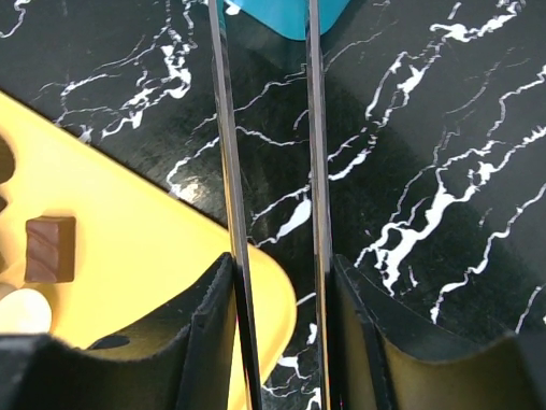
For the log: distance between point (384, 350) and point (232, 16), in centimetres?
22.1 cm.

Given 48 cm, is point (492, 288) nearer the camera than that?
Yep.

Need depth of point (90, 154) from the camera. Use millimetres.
227 mm.

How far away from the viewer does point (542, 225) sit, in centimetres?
22.9 cm.

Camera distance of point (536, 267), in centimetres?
22.8 cm.

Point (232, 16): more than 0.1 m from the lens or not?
Yep.

